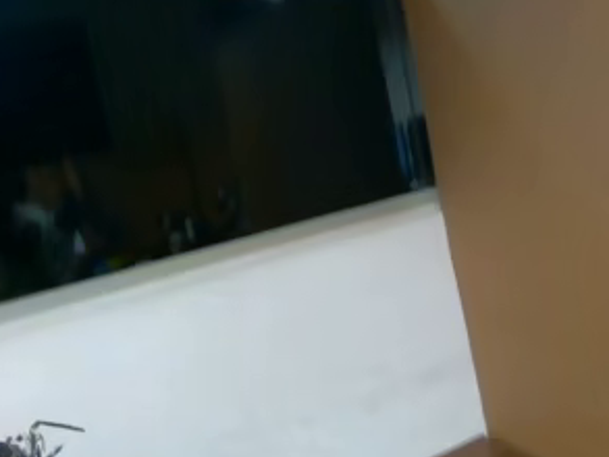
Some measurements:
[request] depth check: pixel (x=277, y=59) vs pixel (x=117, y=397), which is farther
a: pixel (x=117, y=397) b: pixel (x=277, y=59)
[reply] b
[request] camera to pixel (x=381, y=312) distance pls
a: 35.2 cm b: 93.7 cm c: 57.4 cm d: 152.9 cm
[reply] b
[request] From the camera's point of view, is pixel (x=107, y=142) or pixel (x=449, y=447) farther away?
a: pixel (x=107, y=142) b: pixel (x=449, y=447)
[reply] b
